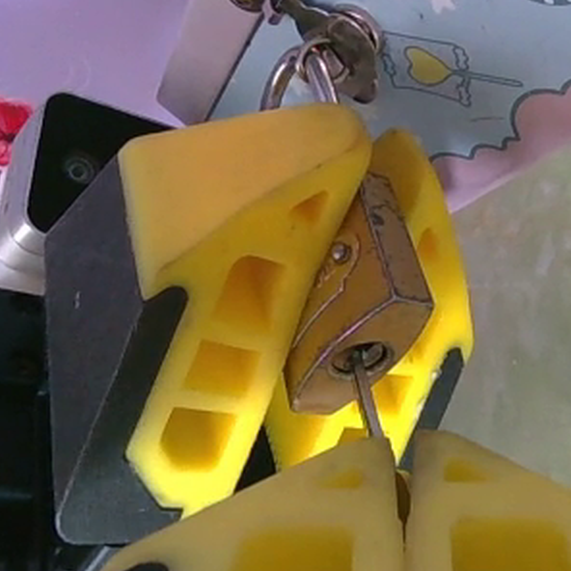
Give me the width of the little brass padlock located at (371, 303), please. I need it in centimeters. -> 1.8 cm
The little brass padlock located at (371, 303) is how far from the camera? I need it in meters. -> 0.105 m
